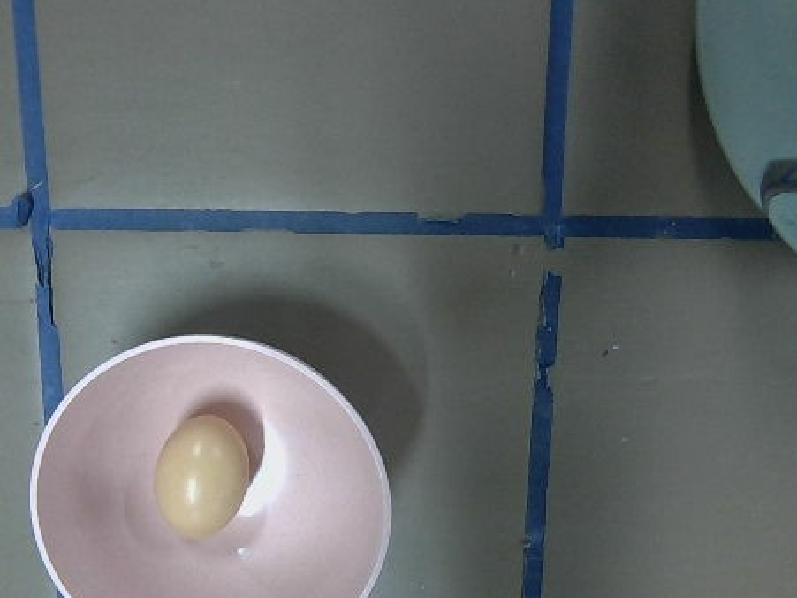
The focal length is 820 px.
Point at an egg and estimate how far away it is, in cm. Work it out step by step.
Location: (204, 457)
Edges: (163, 514), (240, 437)
Apparent size = √((240 - 163)² + (514 - 437)²) = 109 px
True size ≈ 4.9 cm
Depth = focal length · true size / apparent size = 820 · 4.9 / 109 = 36.9 cm
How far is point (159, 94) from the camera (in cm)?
37.1
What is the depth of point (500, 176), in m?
0.377
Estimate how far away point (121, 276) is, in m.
0.390
